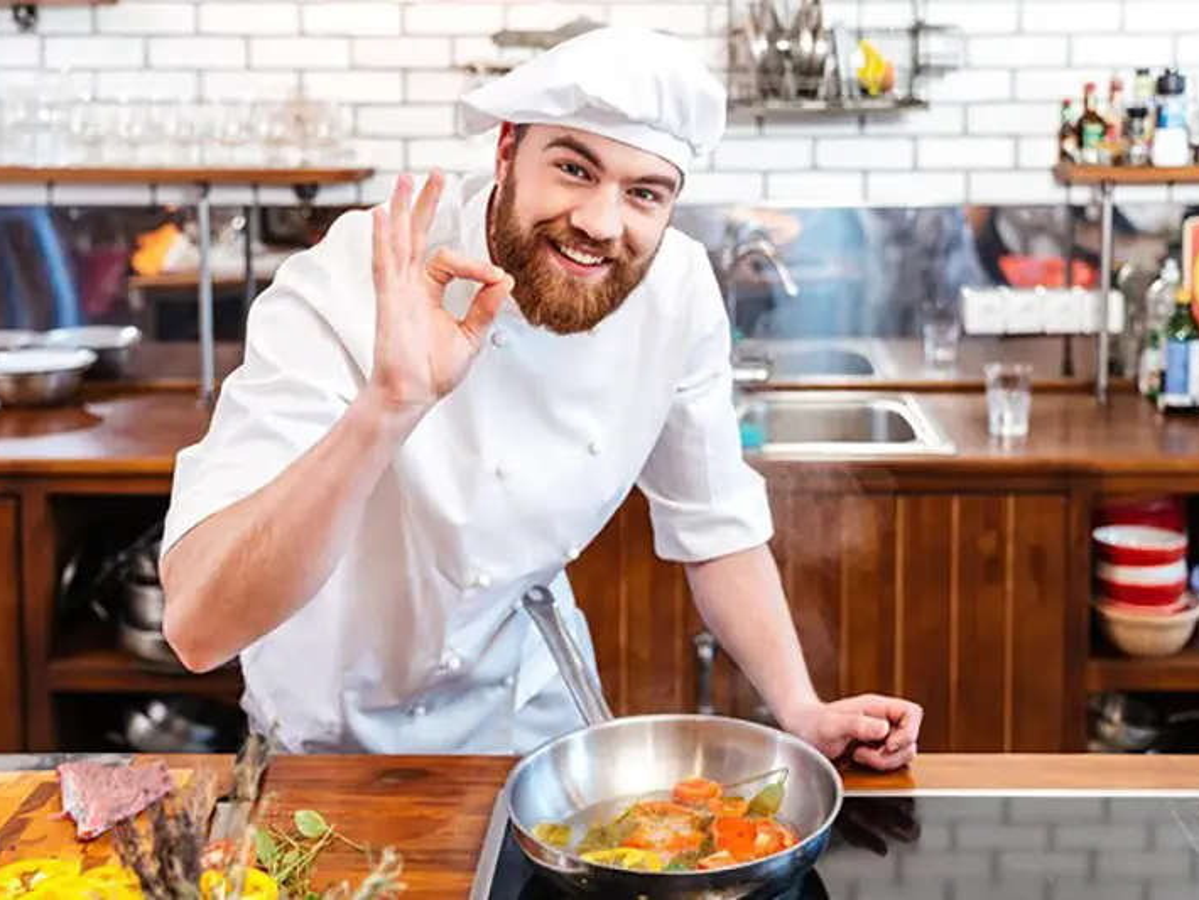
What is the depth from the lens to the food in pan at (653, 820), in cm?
198.4
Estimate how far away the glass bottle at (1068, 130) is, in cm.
466.8
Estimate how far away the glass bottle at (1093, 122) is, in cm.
460.5
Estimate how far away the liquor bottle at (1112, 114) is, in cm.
463.7
